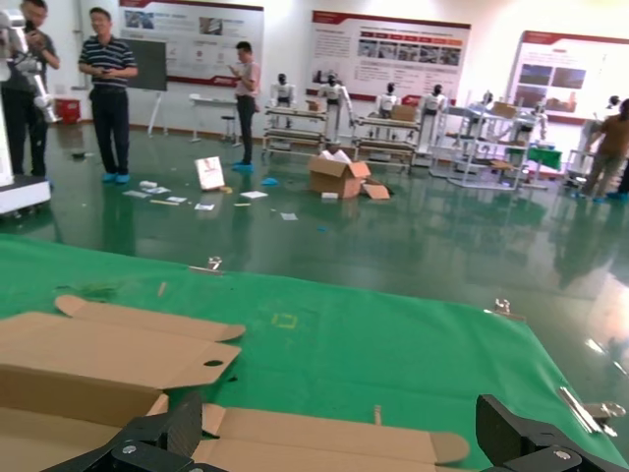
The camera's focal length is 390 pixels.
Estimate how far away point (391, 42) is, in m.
5.335
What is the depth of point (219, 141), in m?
6.346
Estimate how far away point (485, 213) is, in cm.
414.6
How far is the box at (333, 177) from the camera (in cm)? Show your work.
True span ≈ 60.2 cm
Opposite edges: (309, 175), (361, 181)
Apparent span = √((361 - 309)² + (181 - 175)²) = 52 px
Distance from the camera = focal length × true span / apparent span = 390 × 60.2 / 52 = 451.5 cm
